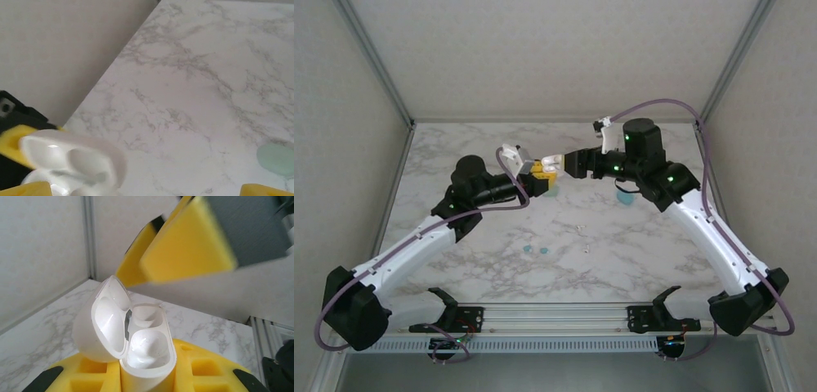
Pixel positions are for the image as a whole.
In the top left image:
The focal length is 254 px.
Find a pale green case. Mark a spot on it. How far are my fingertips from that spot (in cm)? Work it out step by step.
Where the fingertips would meet: at (147, 191), depth ≈ 9.4 cm
Pale green case: at (278, 158), depth ≈ 39.3 cm
Ahead = object depth - fingertip depth = 39.3 - 9.4 = 29.9 cm
Right of the fingertips ≈ 20.8 cm
Down from the fingertips ≈ 6.4 cm
Straight-line distance = √(ahead² + right² + down²) = √(29.9² + 20.8² + 6.4²) = 37.0 cm
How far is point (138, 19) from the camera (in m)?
0.87
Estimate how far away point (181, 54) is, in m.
0.64
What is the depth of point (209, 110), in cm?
51.2
